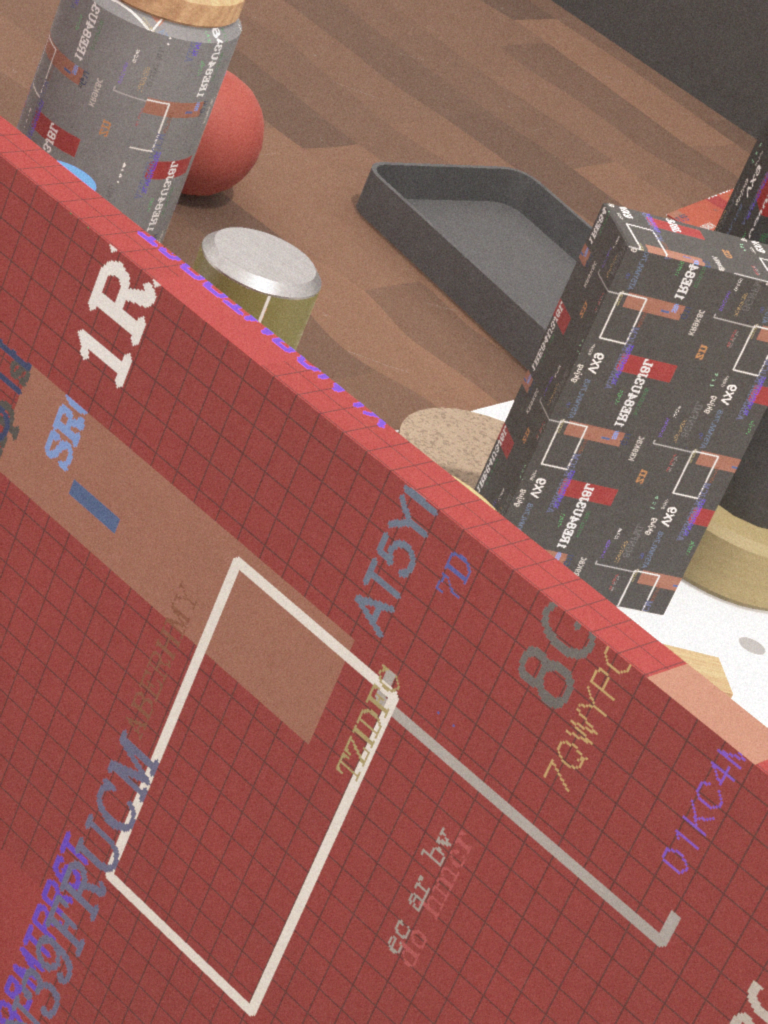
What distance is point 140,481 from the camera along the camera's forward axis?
935mm

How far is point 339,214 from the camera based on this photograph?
5.463ft

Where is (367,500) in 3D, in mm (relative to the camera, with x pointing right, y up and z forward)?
(-5, 3, 876)

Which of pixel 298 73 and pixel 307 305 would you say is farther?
pixel 298 73

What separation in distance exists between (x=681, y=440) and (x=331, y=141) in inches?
18.59

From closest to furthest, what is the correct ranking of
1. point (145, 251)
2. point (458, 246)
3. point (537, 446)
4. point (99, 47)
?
point (145, 251) → point (537, 446) → point (99, 47) → point (458, 246)

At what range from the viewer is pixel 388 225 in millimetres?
1655

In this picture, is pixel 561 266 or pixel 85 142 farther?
pixel 561 266

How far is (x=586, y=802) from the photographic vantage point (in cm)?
84.2

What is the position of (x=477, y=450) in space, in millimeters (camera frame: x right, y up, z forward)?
(46, 30, 1468)

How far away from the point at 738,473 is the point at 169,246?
0.326 metres

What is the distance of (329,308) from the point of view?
1557 mm

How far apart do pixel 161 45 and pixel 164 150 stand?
0.058m

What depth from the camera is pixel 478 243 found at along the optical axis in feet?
5.545

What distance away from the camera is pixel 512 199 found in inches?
69.00

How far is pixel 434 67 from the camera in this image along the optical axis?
192.0 centimetres

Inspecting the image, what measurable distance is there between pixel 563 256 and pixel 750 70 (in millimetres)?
373

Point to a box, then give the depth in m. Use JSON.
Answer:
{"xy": [637, 404], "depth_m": 1.332}
